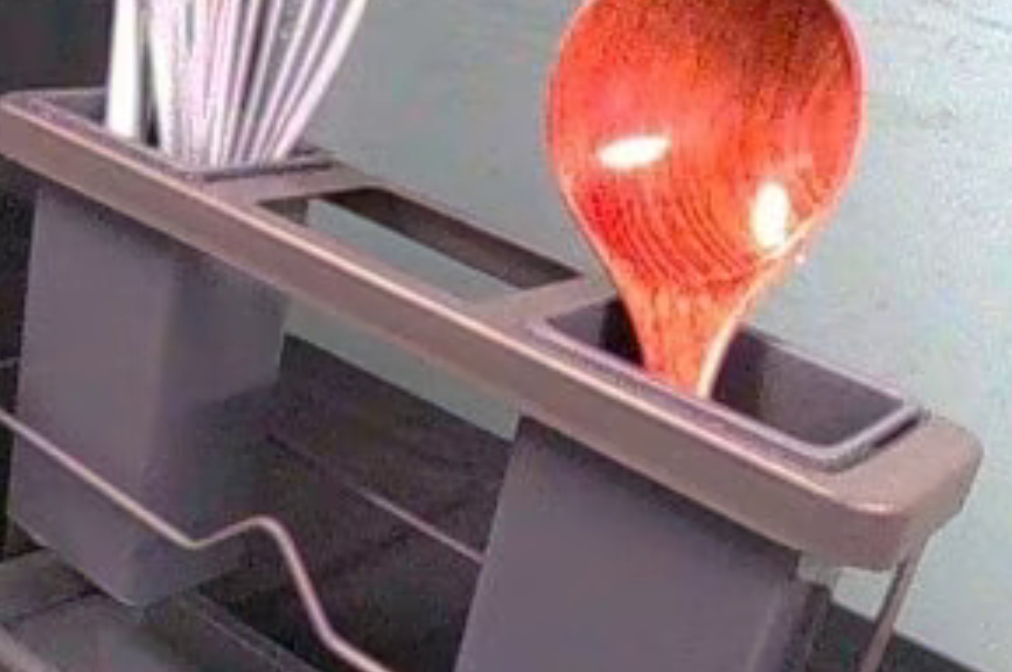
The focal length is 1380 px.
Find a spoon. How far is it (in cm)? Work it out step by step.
Location: (705, 96)
Opposite edges: (558, 58), (814, 230)
Span in the image = sqrt((814 - 558)^2 + (230 - 58)^2) = 308 px
Real span: about 6.1 cm
Depth = focal length * real span / span in the image = 1380 * 6.1 / 308 = 27.3 cm
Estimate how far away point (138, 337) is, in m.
0.34
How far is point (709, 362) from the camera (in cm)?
27.4
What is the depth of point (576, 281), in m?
0.29
